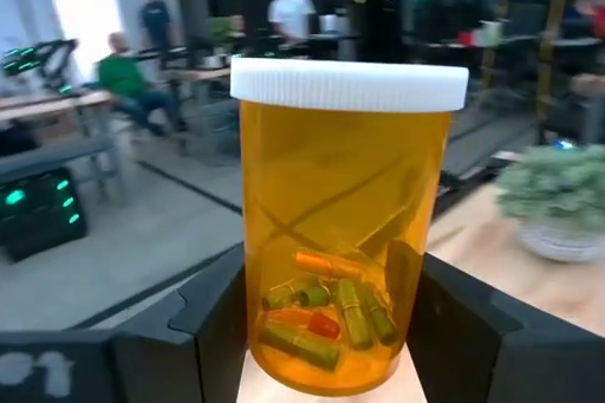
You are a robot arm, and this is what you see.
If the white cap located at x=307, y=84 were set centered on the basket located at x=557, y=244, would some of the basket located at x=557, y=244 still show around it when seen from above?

yes

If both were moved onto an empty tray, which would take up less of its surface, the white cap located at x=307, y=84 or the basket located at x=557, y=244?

the white cap

